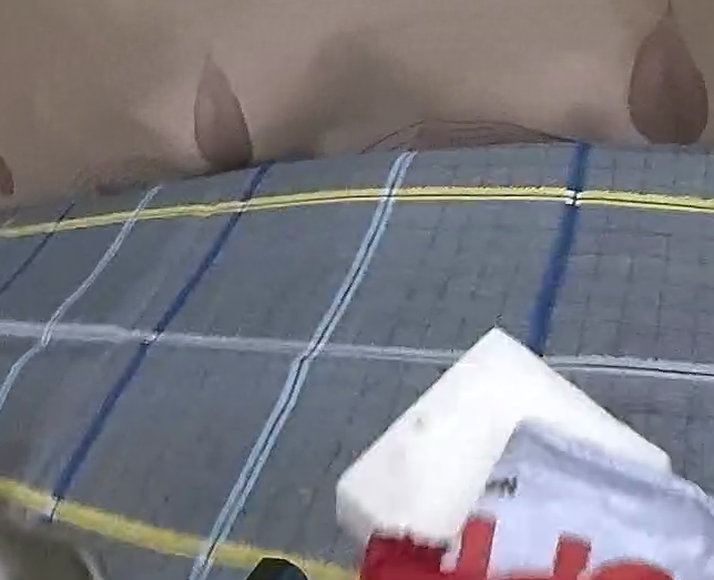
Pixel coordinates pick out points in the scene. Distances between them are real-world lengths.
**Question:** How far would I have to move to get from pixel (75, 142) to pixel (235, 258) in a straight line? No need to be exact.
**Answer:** Measured in 3D, the distance from pixel (75, 142) to pixel (235, 258) is 231 millimeters.

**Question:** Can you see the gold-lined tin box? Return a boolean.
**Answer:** False

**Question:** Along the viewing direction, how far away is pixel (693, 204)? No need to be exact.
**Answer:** In camera coordinates, pixel (693, 204) has a depth of 316 millimeters.

